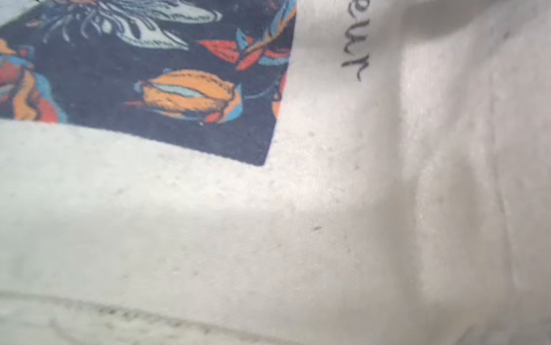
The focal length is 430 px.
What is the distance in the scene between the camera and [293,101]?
0.406ft

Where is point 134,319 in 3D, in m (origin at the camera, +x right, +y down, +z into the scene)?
(-0.028, 0.029, 0.100)

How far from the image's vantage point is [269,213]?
4.21 inches

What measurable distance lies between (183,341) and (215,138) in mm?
48

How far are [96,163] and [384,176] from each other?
0.068m

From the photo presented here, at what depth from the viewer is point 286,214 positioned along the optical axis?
0.106 meters

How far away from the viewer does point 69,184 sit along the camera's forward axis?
114 mm

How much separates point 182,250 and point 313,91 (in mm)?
52

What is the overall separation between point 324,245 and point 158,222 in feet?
0.125

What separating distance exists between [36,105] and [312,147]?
0.068 m

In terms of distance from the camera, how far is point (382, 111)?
0.353 ft

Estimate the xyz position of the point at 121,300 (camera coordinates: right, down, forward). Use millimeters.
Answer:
(-31, 26, 102)

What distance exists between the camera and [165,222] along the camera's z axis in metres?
0.108

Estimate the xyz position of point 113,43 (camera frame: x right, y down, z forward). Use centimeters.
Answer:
(-4.3, -3.4, 14.5)

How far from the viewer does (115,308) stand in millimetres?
101

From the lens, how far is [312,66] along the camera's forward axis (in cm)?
12.8

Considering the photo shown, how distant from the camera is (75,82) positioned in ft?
0.438
